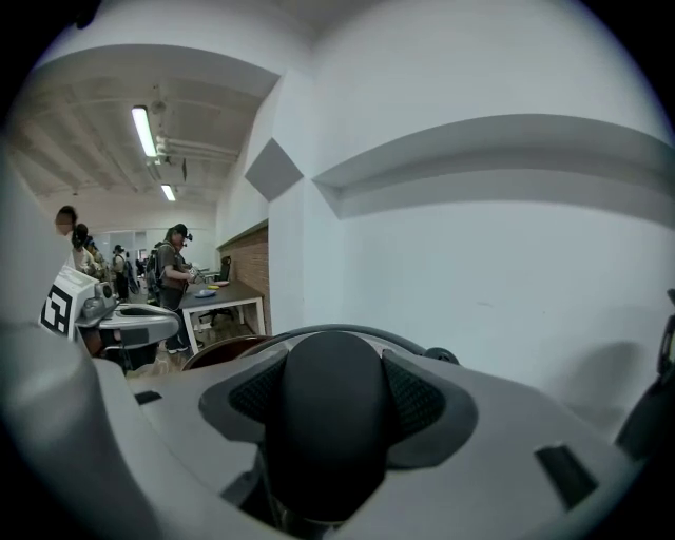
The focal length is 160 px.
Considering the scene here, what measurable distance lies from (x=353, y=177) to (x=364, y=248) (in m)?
0.288

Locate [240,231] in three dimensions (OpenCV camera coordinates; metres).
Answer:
(-1.085, -0.477, 1.611)

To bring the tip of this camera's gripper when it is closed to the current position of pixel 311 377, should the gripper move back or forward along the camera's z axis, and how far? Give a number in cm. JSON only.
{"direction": "back", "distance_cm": 1.9}

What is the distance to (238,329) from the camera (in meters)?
2.188

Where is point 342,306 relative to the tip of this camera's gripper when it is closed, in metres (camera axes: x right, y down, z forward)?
(0.031, 0.103, 0.645)

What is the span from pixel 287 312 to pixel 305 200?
513 mm

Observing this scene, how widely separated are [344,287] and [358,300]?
0.093 meters

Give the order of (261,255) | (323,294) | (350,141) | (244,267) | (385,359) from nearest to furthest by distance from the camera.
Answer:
(385,359) < (350,141) < (323,294) < (261,255) < (244,267)

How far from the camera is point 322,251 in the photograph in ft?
2.186

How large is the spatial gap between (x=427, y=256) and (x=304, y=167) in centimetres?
56.9

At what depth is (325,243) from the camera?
675 mm

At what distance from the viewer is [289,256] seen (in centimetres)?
68.6

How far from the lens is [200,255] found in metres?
3.720

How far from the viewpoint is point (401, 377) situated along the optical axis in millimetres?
82

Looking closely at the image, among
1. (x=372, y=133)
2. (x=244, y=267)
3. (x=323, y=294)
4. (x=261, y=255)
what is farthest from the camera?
(x=244, y=267)

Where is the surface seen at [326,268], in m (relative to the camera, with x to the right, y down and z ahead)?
(-0.047, -0.023, 0.689)

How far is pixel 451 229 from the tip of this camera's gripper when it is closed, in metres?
0.485

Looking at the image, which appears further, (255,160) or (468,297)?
(255,160)

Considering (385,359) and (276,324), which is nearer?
(385,359)

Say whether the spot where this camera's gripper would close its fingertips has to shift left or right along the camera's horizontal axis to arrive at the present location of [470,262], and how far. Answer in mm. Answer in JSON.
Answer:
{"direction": "right", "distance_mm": 382}

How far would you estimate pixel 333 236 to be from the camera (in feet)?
2.306

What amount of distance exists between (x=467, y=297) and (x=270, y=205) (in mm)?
997

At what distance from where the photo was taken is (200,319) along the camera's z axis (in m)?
2.131

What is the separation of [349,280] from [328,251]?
157 mm

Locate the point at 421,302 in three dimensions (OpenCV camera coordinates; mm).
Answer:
(277, 94, 486)

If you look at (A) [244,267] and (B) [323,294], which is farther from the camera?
(A) [244,267]

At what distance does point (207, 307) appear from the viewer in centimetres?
116.2
